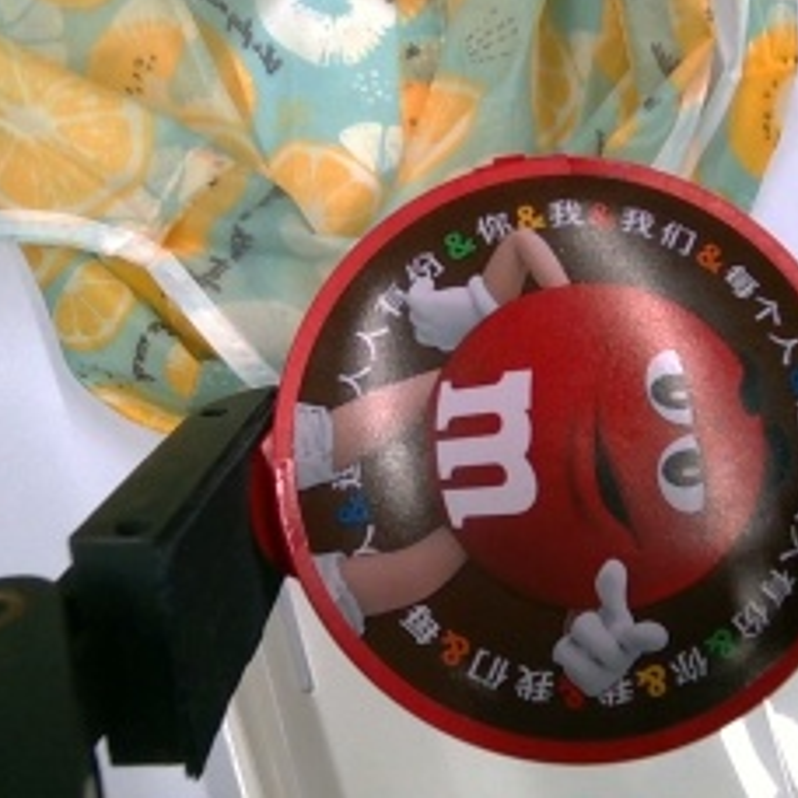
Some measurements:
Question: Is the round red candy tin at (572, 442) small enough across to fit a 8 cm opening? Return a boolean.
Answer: true

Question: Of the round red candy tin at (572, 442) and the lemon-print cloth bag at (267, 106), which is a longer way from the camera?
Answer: the lemon-print cloth bag

